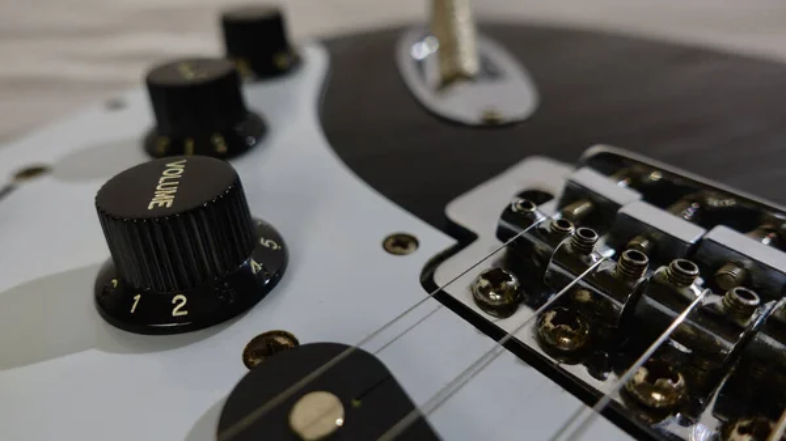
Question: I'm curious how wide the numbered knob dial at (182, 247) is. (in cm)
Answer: Approximately 2.3 cm.

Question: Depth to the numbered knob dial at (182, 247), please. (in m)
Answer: Roughly 0.110 m.

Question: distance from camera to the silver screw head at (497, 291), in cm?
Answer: Maybe 11.6 cm.

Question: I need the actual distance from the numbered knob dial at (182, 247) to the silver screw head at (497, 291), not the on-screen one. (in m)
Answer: 0.041 m

